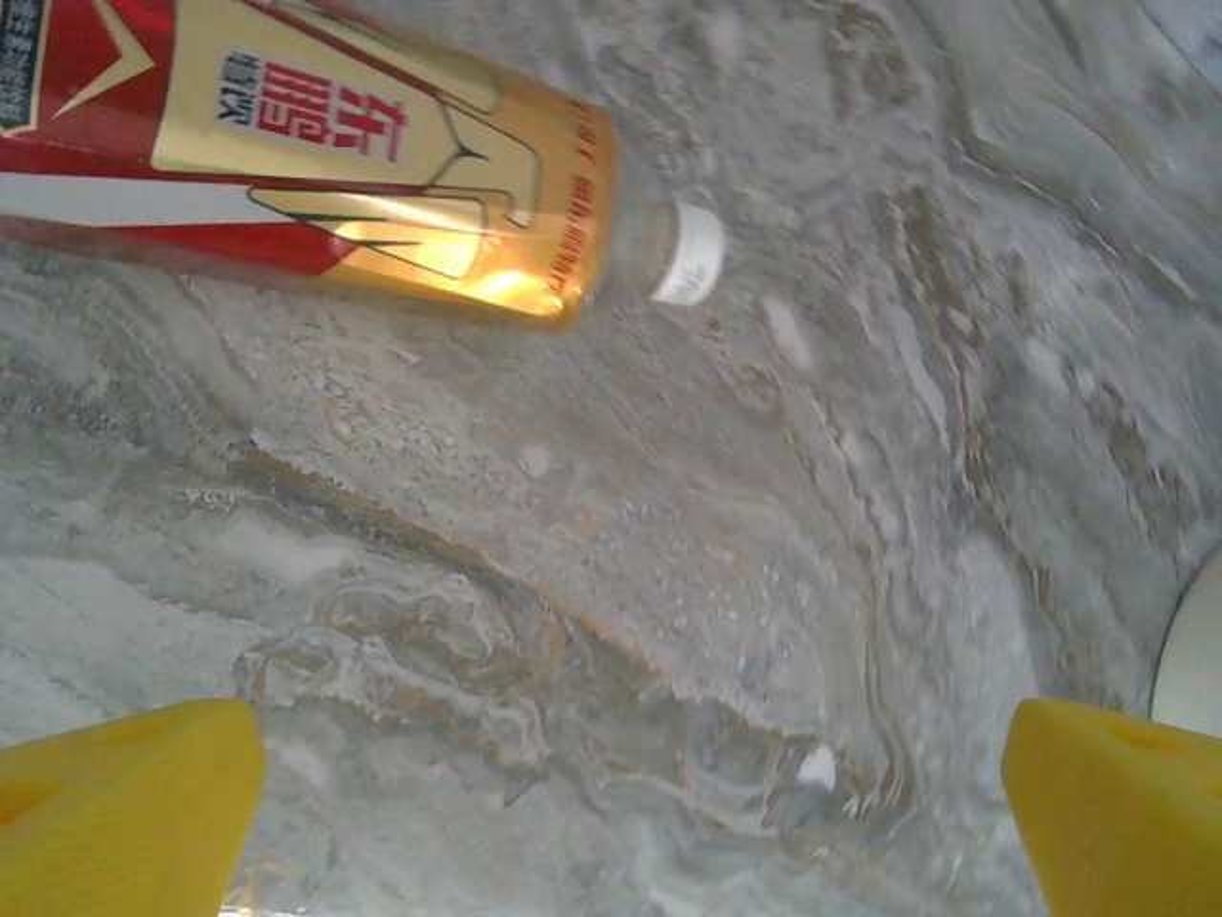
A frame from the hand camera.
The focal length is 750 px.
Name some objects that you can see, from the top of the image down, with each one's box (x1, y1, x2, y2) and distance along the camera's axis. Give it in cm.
- red gold drink bottle: [0, 0, 726, 329], 15.2 cm
- white round object: [651, 201, 727, 306], 21.9 cm

